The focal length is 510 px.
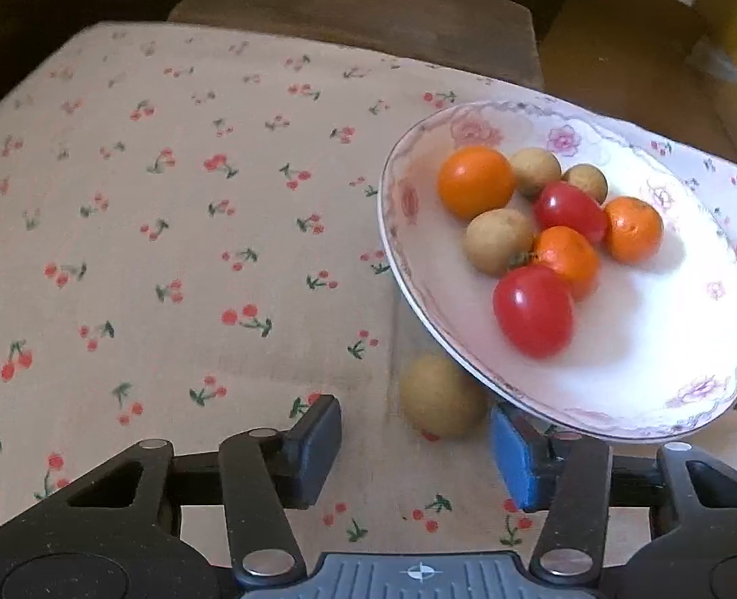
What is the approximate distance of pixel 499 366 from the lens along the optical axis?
18.1cm

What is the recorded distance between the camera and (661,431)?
15.1 cm

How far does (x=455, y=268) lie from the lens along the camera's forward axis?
0.205 metres

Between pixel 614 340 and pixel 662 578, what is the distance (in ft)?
0.552

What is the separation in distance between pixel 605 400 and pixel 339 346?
0.349 ft

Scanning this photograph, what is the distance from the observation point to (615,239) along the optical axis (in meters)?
0.216

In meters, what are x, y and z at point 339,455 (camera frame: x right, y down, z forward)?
(-0.010, 0.052, 0.165)

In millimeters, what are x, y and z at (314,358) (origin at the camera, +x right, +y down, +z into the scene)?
(-20, 21, 183)

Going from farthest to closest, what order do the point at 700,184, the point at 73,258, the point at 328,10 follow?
the point at 328,10, the point at 700,184, the point at 73,258

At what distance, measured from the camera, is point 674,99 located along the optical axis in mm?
877

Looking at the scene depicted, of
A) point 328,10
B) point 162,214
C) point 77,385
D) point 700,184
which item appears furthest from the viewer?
point 328,10

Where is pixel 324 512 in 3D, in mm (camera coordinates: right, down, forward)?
(-15, 68, 153)

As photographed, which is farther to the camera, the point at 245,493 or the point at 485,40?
the point at 485,40

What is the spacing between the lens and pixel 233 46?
28.6 cm

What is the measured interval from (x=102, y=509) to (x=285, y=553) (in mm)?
33

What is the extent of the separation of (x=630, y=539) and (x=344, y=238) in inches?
6.66

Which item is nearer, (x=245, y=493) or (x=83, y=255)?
(x=245, y=493)

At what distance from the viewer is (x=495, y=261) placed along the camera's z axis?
0.195 m

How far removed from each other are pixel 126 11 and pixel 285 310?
39.9 cm

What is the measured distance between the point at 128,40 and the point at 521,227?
282 mm

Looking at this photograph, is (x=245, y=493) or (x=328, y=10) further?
(x=328, y=10)

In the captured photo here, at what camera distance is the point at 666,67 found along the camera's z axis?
954 mm

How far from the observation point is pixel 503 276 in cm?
20.2
